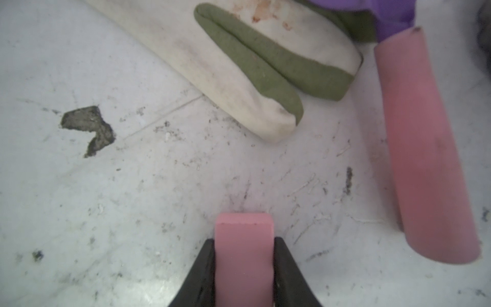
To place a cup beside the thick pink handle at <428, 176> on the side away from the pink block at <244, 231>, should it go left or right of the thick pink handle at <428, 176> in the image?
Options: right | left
right
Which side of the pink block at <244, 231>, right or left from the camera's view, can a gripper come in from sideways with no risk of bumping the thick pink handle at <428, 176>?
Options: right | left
left
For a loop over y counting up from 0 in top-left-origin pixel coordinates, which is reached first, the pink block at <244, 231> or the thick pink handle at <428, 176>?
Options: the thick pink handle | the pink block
the thick pink handle
